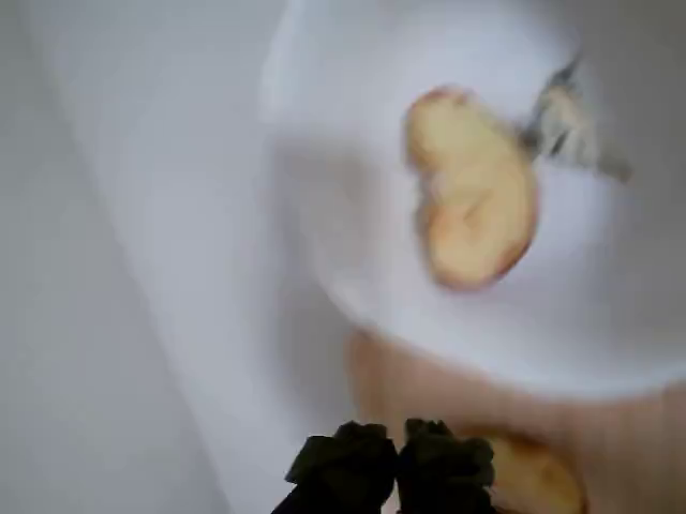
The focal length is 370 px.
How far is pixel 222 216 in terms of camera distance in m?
0.26

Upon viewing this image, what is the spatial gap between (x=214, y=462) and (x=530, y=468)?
0.35m

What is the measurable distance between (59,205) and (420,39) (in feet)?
1.03

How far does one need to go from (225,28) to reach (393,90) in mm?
106

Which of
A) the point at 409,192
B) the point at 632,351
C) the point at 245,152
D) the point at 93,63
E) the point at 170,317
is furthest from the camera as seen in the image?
the point at 170,317

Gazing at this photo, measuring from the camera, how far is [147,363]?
1.226 feet

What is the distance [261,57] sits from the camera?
203 millimetres

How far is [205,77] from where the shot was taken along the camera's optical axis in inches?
8.94

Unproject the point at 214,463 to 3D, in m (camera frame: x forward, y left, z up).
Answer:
(0.419, 0.110, -0.205)

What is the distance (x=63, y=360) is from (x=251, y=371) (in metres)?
0.16

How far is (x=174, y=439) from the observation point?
38.6 cm

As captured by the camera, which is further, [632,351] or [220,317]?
[220,317]

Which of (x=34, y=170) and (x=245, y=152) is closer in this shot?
(x=245, y=152)

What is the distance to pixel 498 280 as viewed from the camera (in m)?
0.17

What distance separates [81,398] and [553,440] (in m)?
0.35

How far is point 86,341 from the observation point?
335mm

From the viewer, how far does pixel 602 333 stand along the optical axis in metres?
0.15

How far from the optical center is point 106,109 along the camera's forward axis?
0.947 feet

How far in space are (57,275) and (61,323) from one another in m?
0.04

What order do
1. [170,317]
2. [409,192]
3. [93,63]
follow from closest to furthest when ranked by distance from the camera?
1. [409,192]
2. [93,63]
3. [170,317]

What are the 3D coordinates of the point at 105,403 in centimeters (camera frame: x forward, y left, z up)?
(34.2, 19.0, -11.2)

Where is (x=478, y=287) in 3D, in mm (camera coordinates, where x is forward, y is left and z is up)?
(179, -80, -3)
